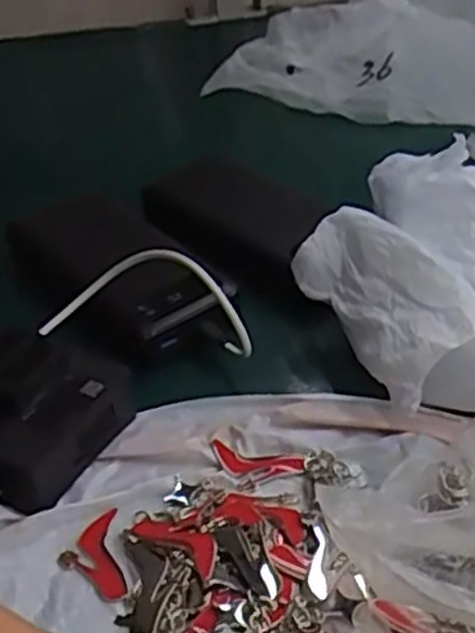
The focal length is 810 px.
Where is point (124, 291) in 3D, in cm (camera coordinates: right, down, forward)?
(-6.0, -1.3, 43.3)

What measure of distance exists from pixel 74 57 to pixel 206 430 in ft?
1.862

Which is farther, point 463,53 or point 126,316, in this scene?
point 463,53

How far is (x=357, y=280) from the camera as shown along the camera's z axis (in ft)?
1.382

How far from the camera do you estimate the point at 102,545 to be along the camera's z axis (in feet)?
1.150

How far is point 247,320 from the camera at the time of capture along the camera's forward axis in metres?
0.475

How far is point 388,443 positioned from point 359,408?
0.023 meters

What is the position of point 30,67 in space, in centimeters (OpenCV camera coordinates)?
(-20.8, -25.0, 83.7)

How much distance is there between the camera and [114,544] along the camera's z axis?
351 millimetres

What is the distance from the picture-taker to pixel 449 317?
36.3 cm

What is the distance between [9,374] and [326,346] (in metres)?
0.185

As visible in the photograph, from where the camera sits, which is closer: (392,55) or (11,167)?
(392,55)

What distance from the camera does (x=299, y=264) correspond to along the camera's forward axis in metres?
0.447

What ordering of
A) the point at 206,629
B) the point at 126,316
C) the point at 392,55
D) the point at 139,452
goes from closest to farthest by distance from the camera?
the point at 206,629, the point at 139,452, the point at 126,316, the point at 392,55

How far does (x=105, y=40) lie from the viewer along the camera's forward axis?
87.2 centimetres

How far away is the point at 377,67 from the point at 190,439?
1.351 feet

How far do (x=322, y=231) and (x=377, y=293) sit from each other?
0.177ft

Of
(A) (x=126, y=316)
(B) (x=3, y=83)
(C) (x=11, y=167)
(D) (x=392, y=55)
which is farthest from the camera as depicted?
(C) (x=11, y=167)

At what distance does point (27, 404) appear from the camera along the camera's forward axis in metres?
0.372

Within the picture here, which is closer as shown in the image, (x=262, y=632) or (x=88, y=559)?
(x=262, y=632)

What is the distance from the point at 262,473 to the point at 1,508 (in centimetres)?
11.7

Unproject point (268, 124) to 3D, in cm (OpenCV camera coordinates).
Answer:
(2.8, -16.9, 72.3)

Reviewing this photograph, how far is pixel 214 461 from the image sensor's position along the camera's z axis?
0.384 metres
